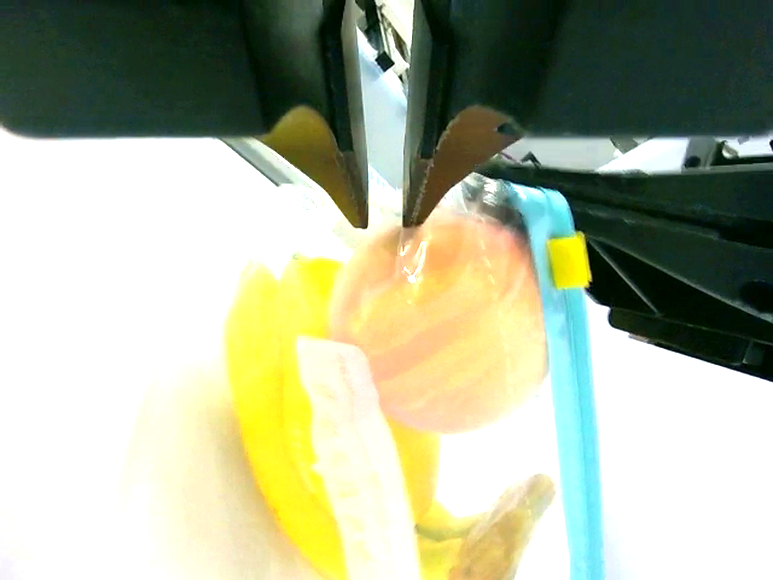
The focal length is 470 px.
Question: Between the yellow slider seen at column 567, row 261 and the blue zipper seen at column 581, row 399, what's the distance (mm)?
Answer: 36mm

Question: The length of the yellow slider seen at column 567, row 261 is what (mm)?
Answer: 13mm

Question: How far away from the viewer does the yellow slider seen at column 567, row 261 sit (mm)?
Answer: 127mm

